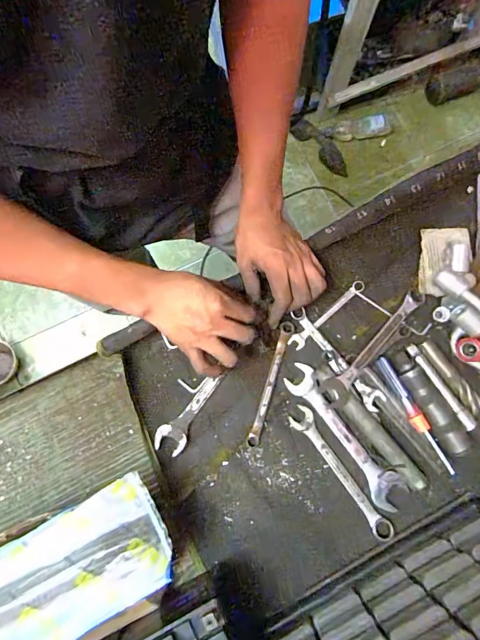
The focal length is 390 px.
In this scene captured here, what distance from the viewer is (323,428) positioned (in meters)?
0.48

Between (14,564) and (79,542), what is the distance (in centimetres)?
6.2

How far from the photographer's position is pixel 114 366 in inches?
19.49

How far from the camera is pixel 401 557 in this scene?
42.4 cm

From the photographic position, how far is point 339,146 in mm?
1357

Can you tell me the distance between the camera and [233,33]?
0.37 meters

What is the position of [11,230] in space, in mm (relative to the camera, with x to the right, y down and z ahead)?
(-212, -83, 360)

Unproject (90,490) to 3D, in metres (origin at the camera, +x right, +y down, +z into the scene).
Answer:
(-0.181, 0.206, 0.468)

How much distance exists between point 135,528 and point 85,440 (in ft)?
0.46

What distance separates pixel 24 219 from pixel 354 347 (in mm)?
395

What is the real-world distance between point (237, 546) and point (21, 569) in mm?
222

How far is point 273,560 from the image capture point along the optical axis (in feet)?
1.46

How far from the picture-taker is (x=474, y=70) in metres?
1.39

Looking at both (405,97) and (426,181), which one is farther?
(405,97)

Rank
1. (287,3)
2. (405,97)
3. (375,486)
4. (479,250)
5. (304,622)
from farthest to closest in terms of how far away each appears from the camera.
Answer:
(405,97)
(479,250)
(375,486)
(304,622)
(287,3)

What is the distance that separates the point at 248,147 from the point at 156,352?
274mm

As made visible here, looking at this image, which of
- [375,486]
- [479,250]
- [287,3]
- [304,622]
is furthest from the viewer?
[479,250]

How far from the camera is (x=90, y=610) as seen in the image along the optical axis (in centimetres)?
36.1

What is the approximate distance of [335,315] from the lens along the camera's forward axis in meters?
0.51

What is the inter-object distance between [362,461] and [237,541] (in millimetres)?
175

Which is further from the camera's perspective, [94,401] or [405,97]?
[405,97]

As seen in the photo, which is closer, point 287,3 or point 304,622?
point 287,3

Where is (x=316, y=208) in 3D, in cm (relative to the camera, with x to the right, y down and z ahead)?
(26.9, -39.4, 137.3)
